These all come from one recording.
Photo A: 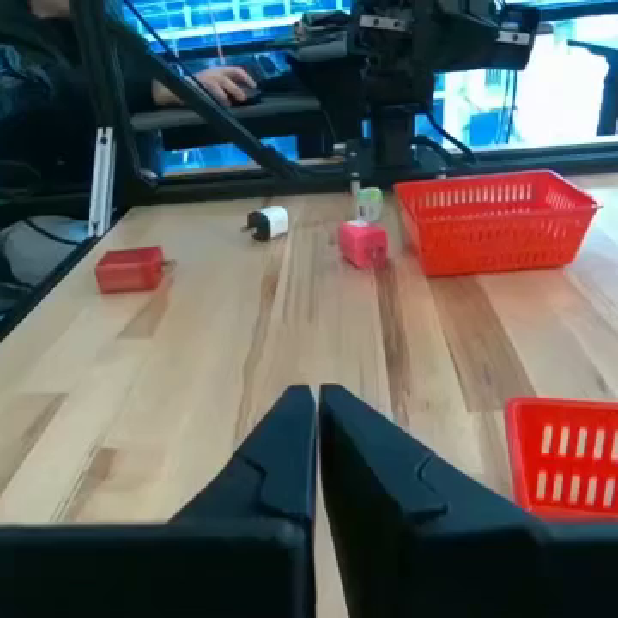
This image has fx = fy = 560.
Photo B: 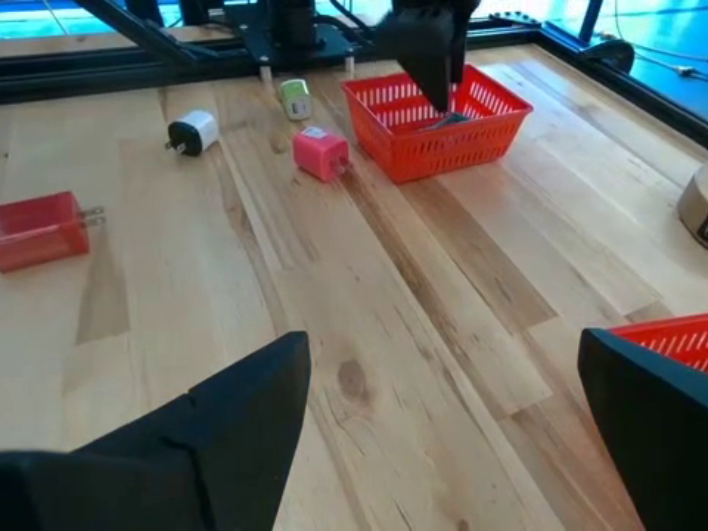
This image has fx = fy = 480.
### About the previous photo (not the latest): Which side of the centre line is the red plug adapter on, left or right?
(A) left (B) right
A

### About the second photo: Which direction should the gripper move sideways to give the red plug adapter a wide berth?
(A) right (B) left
A

